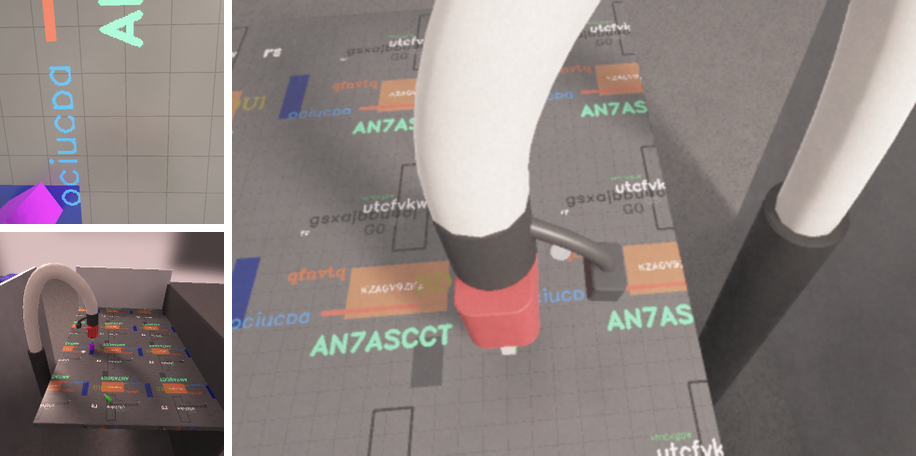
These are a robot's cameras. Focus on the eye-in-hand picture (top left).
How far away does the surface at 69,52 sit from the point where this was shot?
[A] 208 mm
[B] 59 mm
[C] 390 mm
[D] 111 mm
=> D
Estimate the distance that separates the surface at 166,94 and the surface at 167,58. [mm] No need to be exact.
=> 17 mm
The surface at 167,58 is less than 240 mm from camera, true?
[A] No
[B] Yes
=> B
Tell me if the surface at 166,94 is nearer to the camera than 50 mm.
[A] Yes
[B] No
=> B
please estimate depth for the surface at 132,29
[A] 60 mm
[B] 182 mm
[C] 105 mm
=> C
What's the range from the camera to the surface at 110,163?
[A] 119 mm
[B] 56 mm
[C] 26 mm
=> A
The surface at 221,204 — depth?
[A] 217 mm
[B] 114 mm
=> B
